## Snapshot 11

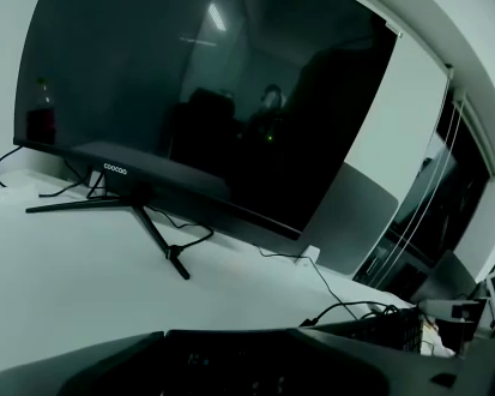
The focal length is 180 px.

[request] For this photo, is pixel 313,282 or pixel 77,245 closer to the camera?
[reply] Pixel 77,245
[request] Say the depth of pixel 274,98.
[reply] 8.8 inches
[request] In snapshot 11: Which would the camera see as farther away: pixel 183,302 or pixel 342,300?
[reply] Pixel 342,300
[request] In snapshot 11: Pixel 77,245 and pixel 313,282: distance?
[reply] 18.0 inches
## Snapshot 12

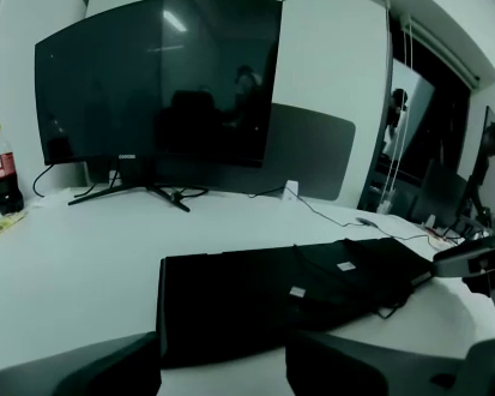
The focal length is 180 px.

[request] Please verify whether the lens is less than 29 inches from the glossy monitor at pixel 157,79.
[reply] Yes
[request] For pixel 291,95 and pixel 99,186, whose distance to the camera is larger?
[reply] Pixel 291,95
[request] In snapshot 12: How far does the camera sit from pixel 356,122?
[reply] 27.5 inches
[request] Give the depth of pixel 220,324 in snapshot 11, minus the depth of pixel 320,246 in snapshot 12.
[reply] -2.7 inches
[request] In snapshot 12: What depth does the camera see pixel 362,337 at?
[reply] 5.2 inches
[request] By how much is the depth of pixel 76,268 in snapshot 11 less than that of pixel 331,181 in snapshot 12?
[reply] 14.8 inches
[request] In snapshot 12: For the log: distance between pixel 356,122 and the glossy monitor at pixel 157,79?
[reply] 28.3 inches
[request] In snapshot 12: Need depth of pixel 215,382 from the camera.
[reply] 3.3 inches
